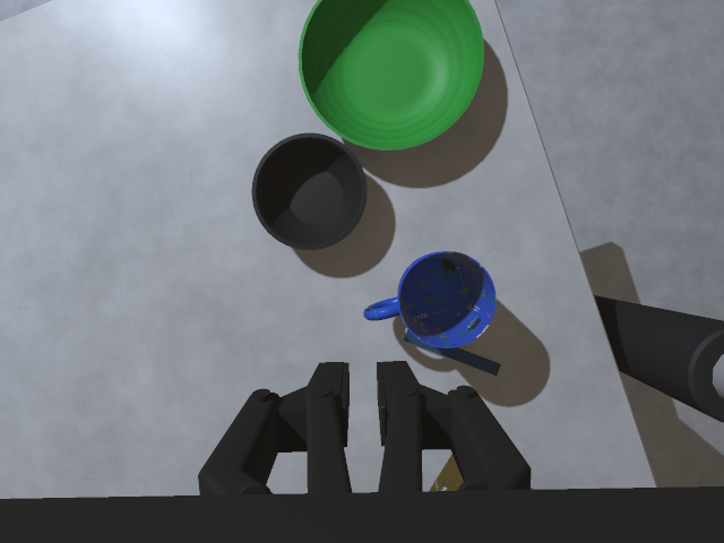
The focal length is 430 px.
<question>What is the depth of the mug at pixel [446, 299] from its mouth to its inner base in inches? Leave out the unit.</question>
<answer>3.2</answer>
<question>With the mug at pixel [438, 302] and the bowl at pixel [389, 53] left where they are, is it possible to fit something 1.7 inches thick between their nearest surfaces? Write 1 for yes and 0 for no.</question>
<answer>1</answer>
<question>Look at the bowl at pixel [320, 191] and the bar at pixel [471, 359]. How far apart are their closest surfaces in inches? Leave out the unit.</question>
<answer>4.2</answer>
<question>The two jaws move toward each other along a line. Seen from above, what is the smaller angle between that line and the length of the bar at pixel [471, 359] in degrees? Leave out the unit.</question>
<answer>22</answer>
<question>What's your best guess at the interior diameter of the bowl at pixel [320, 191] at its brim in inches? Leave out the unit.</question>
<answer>3.8</answer>
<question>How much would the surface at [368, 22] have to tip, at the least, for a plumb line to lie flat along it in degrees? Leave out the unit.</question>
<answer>60</answer>
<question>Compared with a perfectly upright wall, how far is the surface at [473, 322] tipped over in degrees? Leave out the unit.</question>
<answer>2</answer>
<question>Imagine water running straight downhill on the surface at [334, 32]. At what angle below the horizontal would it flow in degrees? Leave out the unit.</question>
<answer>41</answer>
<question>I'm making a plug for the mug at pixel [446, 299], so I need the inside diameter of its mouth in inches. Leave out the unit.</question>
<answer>2.8</answer>
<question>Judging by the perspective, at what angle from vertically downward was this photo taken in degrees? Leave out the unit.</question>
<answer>4</answer>
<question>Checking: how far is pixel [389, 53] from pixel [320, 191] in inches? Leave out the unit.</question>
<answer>5.7</answer>
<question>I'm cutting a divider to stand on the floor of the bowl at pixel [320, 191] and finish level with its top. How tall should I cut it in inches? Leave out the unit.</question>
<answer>1.3</answer>
